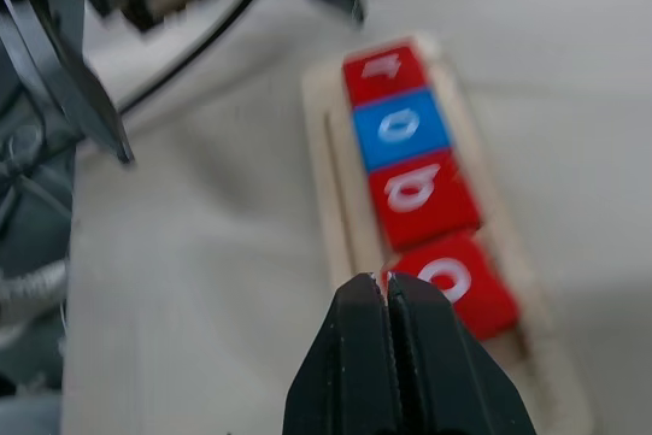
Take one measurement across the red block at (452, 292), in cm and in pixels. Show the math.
Real size ≈ 3.2 cm
Opposite edges: (422, 247), (483, 338)
Apparent size = sqrt((483 - 422)^2 + (338 - 247)^2) = 110 px
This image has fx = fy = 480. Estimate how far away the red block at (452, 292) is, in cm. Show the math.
Distance = focal length * real size / apparent size = 480 * 3.2 / 110 = 14.0 cm
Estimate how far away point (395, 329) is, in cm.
7.7
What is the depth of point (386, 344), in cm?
7.0
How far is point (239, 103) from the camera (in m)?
0.235
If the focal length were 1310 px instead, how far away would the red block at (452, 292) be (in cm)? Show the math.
Distance = focal length * real size / apparent size = 1310 * 3.2 / 110 = 38.1 cm
